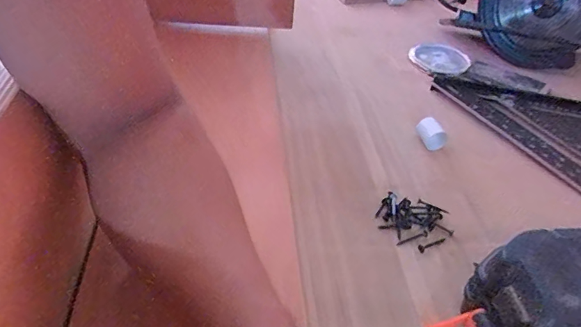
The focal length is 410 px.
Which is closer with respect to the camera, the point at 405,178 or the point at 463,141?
the point at 405,178

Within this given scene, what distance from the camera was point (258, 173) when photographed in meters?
0.45

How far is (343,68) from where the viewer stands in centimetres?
64.2

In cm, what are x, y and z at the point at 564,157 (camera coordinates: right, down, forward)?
(31.5, -0.7, 47.7)

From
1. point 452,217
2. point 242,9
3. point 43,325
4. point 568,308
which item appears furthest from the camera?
point 242,9

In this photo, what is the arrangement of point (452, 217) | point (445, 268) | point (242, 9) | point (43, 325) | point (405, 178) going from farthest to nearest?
point (242, 9) → point (405, 178) → point (452, 217) → point (445, 268) → point (43, 325)

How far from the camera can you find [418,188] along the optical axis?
45.1 cm

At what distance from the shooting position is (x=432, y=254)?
39.1 cm

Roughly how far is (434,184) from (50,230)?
0.37m

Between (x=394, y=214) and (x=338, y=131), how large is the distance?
0.15 metres

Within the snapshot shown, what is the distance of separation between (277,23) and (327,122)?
0.20 m

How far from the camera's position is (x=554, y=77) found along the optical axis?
2.038 feet

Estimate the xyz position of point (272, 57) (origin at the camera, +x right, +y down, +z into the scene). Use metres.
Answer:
(-0.028, -0.161, 0.630)

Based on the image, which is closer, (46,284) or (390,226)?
(46,284)

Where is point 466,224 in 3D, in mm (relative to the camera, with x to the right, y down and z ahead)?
(179, 61, 420)

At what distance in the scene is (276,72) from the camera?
2.016 feet

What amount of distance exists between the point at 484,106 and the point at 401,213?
0.23 m

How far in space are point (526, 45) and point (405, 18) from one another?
8.54 inches

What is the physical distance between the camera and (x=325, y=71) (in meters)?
0.63

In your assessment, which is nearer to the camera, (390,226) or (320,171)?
(390,226)

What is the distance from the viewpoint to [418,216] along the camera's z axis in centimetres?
42.0

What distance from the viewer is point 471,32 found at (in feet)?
2.20

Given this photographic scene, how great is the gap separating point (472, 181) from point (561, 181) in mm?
95
